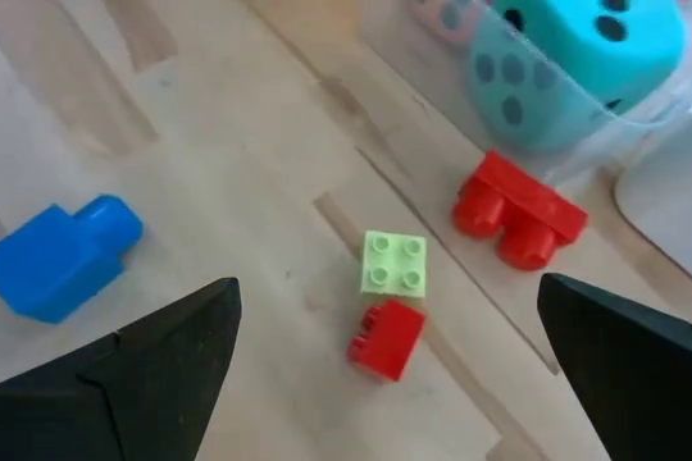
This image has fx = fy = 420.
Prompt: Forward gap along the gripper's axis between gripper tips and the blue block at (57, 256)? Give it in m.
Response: 0.062

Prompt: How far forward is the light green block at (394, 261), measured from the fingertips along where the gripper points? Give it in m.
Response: 0.093

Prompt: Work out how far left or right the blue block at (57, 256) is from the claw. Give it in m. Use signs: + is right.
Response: -0.138

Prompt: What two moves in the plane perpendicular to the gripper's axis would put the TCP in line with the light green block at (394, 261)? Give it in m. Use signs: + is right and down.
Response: (0.005, 0.033)

